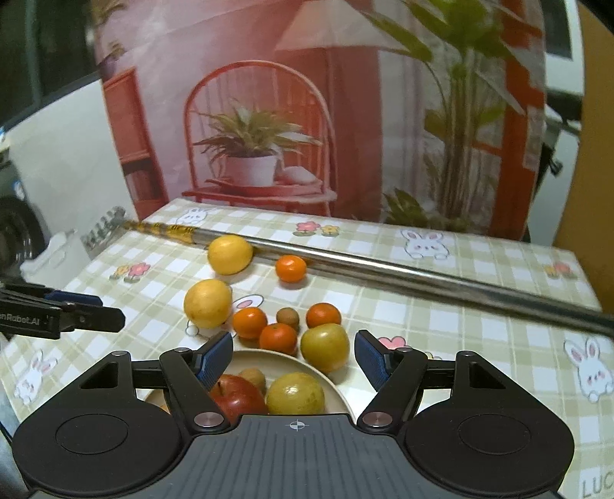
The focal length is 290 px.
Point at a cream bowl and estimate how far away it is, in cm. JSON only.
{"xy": [292, 359], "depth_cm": 25.3}
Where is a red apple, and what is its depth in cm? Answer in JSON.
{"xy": [236, 395], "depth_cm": 19.3}
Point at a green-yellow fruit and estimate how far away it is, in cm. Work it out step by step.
Location: (324, 347)
Endpoints: (319, 326), (332, 372)
Size in pixels = sqrt((332 - 319)**2 + (372 - 326)**2) = 48 px
Physical size ~ 4.4 cm
Distance = focal length * physical size / size in pixels = 290 * 4.4 / 48 = 26.6 cm
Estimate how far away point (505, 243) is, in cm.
40.5
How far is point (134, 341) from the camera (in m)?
0.321
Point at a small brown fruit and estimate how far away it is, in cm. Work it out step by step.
Location: (288, 318)
Endpoints: (277, 312), (299, 321)
Size in pixels = sqrt((299 - 277)**2 + (321 - 312)**2) = 24 px
Physical size ~ 2.6 cm
Distance = focal length * physical size / size in pixels = 290 * 2.6 / 24 = 31.4 cm
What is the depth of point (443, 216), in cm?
61.5
